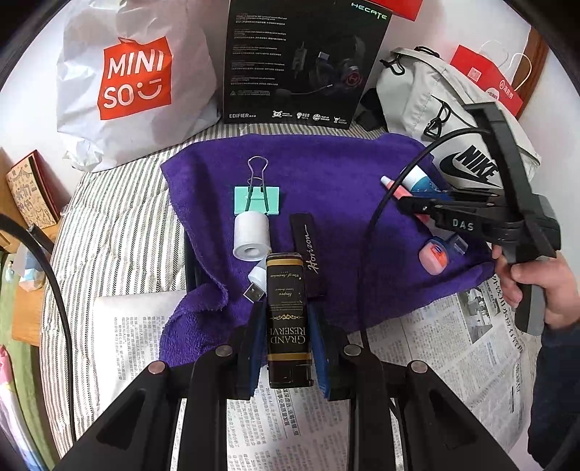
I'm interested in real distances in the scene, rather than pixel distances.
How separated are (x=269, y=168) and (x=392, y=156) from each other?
0.179 metres

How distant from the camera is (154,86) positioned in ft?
0.473

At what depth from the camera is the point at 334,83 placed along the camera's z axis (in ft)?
0.822

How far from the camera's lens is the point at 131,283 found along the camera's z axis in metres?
0.161

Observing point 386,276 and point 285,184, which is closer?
point 386,276

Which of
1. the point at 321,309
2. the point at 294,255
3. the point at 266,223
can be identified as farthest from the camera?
the point at 266,223

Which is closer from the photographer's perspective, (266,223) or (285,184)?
(266,223)

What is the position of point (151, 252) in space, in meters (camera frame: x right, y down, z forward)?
(-0.125, 0.000, 0.179)

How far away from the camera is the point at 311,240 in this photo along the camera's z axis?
0.189 meters

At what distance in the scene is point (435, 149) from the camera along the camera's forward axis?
0.269 metres

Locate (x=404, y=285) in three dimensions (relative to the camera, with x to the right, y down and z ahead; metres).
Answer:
(0.114, 0.032, 0.193)

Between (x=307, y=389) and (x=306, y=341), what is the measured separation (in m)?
0.065

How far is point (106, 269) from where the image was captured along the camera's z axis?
0.161 m

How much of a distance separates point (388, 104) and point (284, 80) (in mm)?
191

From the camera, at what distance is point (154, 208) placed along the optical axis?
20.1 centimetres

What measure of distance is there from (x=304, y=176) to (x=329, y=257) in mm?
104

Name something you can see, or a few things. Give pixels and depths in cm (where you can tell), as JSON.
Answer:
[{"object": "black lighter", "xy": [288, 319], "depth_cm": 11.5}, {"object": "striped bedding", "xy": [120, 225], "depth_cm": 18.5}, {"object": "purple towel", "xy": [326, 174], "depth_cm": 25.2}, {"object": "grey Nike bag", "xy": [446, 120], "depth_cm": 22.8}, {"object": "black headset box", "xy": [301, 62], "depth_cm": 21.7}, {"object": "white MINISO bag", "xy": [134, 83]}]

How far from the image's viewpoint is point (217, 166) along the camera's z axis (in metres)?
0.214
